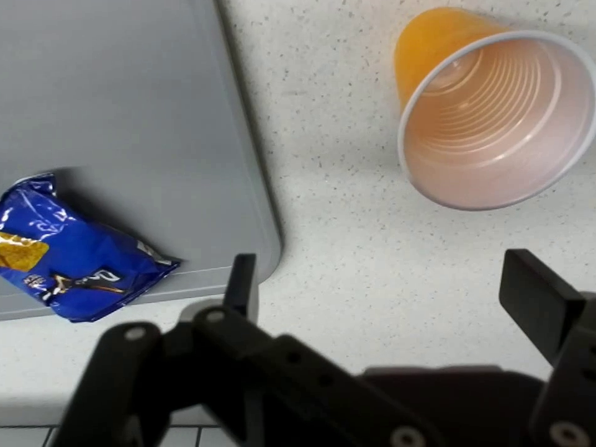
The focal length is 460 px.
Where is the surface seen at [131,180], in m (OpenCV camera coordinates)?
(-0.131, -0.034, 0.357)

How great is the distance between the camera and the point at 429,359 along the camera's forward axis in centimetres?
49.6

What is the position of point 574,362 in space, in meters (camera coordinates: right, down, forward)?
(0.054, 0.027, 0.089)

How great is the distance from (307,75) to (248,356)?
24.9 cm

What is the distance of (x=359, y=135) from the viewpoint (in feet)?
1.093

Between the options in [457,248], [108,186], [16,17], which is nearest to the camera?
[16,17]

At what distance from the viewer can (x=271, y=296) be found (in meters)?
0.441

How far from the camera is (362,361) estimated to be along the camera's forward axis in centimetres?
50.0

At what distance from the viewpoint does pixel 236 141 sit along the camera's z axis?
33.5 cm

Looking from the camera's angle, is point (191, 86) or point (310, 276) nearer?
point (191, 86)

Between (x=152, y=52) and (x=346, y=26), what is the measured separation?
4.97 inches

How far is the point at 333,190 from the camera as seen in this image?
1.192 feet

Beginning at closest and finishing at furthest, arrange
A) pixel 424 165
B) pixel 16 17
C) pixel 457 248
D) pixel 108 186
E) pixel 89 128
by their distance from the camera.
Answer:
pixel 424 165 → pixel 16 17 → pixel 89 128 → pixel 108 186 → pixel 457 248

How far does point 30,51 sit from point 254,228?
7.94 inches

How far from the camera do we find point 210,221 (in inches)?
15.04

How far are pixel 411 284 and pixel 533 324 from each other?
29.0cm

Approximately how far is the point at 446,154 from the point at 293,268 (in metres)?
0.191

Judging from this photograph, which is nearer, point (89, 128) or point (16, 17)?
point (16, 17)

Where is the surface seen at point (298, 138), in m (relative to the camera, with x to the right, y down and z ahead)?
(0.000, -0.063, 0.336)

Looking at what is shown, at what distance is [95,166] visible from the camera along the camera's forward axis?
1.147 feet

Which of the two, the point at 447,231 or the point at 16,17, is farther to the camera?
the point at 447,231

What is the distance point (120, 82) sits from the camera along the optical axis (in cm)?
30.9

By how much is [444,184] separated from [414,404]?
0.565 ft
